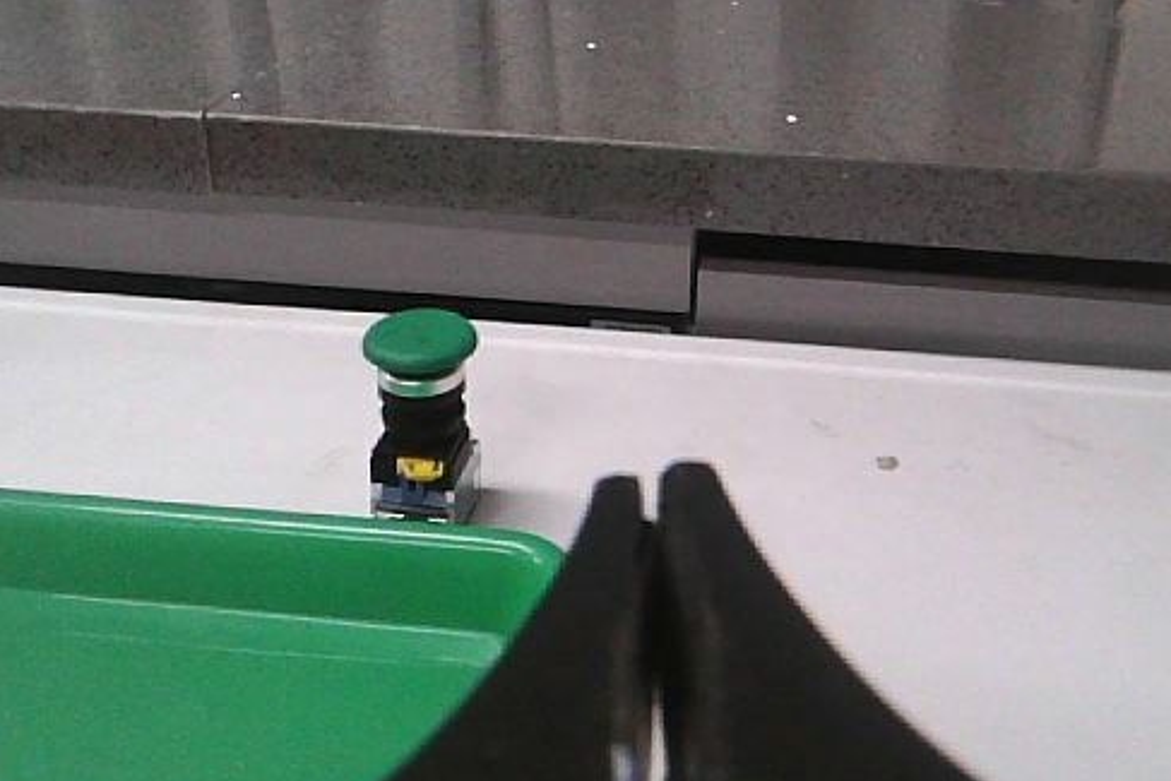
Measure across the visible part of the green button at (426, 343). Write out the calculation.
Actual size ≈ 3.6 cm
Opposite edges: (364, 343), (474, 343)
Apparent size = 474 - 364 = 110 px
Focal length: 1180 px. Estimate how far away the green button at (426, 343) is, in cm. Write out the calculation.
Depth = focal length · actual size / apparent size = 1180 · 3.6 / 110 = 38.6 cm
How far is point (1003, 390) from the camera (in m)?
0.524
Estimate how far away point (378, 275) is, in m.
0.577
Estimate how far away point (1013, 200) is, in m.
0.509
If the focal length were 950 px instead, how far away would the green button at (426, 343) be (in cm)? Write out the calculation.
Depth = focal length · actual size / apparent size = 950 · 3.6 / 110 = 31.1 cm
